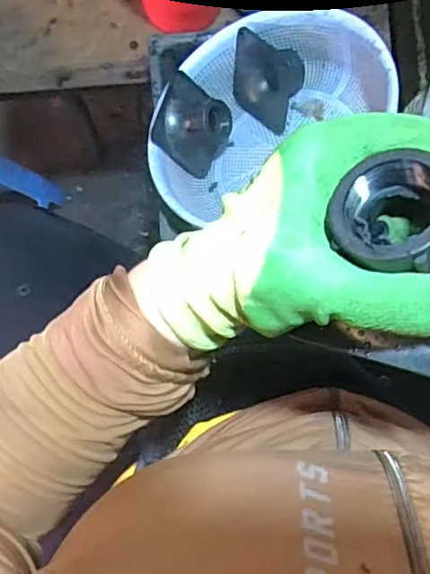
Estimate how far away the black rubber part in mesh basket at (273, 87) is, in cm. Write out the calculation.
Edges: (241, 28), (280, 134)
Actual size ≈ 13.2 cm
Apparent size = √((280 - 241)² + (134 - 28)²) = 113 px
Focal length ≈ 560 px
Depth = focal length · actual size / apparent size = 560 · 13.2 / 113 = 65.4 cm
